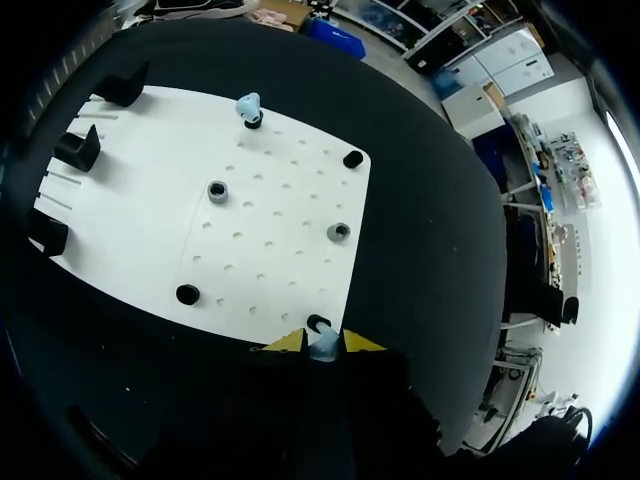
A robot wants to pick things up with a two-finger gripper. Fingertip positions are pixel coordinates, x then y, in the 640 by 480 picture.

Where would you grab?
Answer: [[224, 113], [272, 132]]

